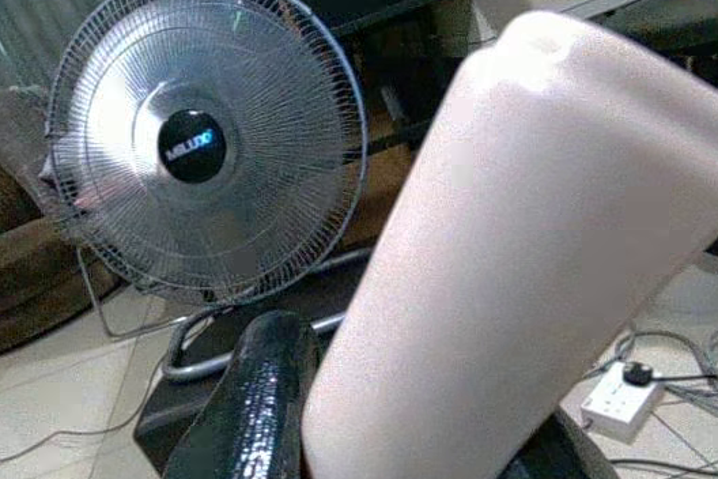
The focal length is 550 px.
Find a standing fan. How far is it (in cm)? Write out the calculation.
Location: (206, 153)
Opposite edges: (48, 136), (365, 136)
Apparent span = 365 - 48 = 317 px
True span ≈ 44.3 cm
Distance = focal length × true span / apparent span = 550 × 44.3 / 317 = 76.9 cm
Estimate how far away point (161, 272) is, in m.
0.793
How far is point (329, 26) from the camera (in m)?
0.936
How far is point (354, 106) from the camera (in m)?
0.730
